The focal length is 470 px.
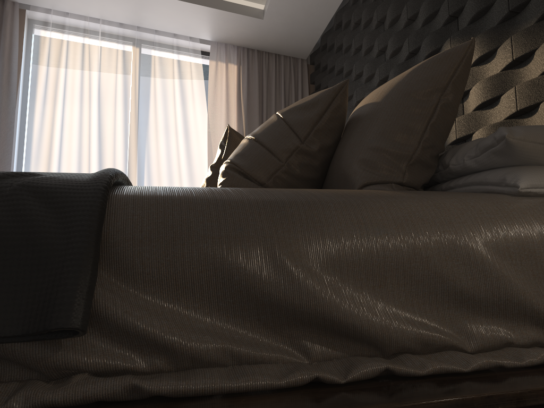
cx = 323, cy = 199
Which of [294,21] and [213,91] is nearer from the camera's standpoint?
[294,21]

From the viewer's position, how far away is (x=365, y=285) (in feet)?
2.61

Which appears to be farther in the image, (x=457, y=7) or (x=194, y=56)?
(x=194, y=56)

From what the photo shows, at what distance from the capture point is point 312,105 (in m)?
1.48

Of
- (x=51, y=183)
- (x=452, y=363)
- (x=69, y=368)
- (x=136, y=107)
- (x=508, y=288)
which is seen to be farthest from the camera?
(x=136, y=107)

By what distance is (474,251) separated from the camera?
85cm

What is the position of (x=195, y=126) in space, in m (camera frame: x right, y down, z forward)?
(-1.13, -0.65, 4.14)

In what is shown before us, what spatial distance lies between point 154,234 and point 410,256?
1.40 ft

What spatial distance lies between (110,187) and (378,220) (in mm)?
453

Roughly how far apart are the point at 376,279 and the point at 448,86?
0.78 metres

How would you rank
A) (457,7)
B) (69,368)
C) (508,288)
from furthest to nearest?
1. (457,7)
2. (508,288)
3. (69,368)

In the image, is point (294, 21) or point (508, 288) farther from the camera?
point (294, 21)

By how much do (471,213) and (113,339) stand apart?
661 mm

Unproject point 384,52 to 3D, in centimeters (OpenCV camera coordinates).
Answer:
(39, -95, 300)

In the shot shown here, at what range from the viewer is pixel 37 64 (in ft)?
12.0

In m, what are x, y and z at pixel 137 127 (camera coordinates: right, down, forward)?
(-1.57, -0.61, 3.95)

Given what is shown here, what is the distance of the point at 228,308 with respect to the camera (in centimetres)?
73

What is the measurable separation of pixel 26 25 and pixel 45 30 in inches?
7.9

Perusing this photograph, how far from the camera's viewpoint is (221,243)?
0.73m

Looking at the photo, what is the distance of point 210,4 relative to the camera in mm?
3737

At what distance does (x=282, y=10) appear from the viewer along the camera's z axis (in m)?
3.80

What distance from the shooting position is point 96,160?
379 cm

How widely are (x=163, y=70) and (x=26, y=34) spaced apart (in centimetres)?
103
